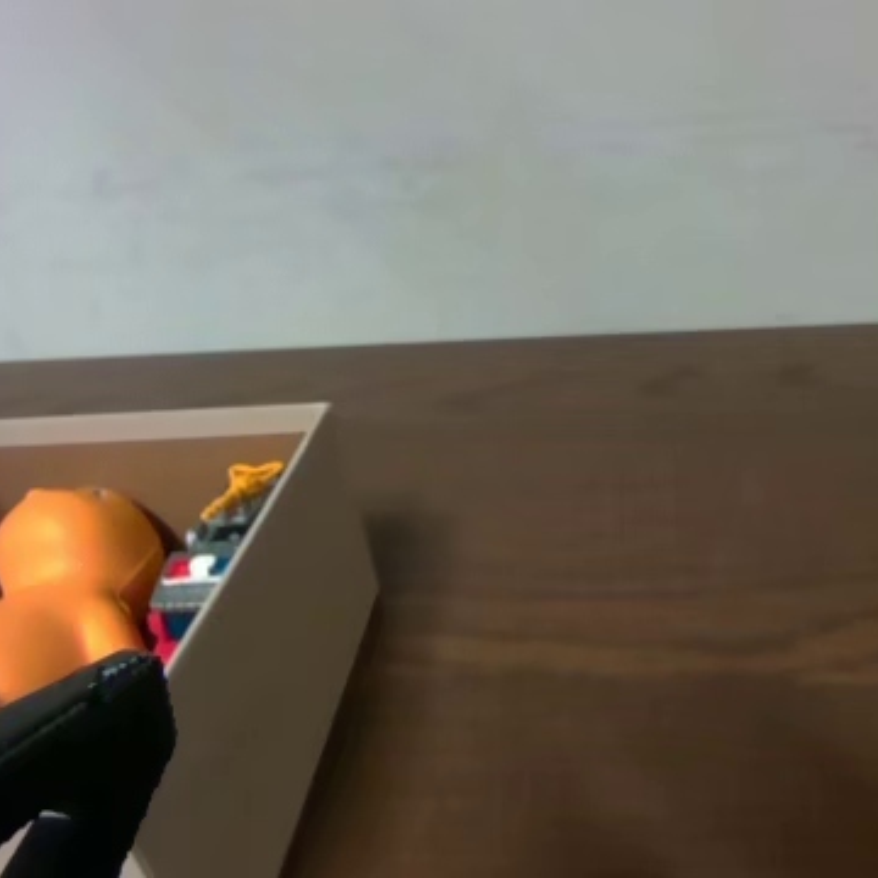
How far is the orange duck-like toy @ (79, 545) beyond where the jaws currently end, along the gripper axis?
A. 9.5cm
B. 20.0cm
B.
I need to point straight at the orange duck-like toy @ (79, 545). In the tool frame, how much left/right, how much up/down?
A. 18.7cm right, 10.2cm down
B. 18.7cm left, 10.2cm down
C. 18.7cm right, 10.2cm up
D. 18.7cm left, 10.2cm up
B.
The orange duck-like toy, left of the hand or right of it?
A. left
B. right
A.
